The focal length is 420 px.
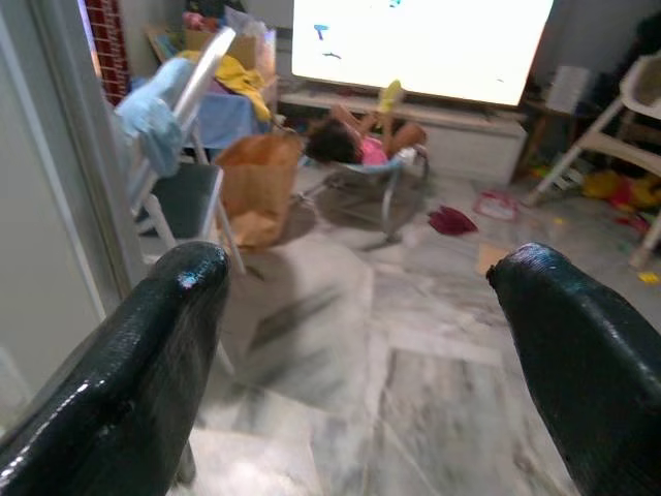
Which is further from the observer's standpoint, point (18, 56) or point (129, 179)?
point (129, 179)

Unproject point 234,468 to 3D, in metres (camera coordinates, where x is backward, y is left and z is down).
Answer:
(-0.834, 0.193, 0.454)

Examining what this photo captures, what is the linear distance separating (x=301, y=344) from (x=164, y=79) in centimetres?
70.4

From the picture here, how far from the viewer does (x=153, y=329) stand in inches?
2.58

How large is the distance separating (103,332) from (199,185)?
93.0 cm

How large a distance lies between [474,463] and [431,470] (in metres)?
0.100

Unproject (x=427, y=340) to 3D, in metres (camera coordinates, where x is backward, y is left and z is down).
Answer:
(-1.164, -0.267, 0.274)

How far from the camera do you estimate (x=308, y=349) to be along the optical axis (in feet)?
3.591

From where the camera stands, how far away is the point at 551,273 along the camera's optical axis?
3.29 inches

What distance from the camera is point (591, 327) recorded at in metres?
0.070

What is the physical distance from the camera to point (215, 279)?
84 mm

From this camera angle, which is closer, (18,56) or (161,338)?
(161,338)

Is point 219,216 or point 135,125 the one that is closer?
point 135,125

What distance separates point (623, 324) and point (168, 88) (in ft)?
2.682

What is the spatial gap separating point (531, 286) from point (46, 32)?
346 mm

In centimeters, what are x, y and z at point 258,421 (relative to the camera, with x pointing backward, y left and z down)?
(-92.0, 16.0, 39.5)

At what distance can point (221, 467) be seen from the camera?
2.734ft

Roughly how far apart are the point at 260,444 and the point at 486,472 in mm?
479

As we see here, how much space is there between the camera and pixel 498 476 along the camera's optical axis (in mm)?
870

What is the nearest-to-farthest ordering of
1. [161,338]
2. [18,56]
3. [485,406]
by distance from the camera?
[161,338] < [18,56] < [485,406]

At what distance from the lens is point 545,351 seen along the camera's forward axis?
0.082 m

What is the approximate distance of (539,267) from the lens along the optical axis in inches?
3.43

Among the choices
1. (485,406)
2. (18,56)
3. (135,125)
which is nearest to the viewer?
(18,56)
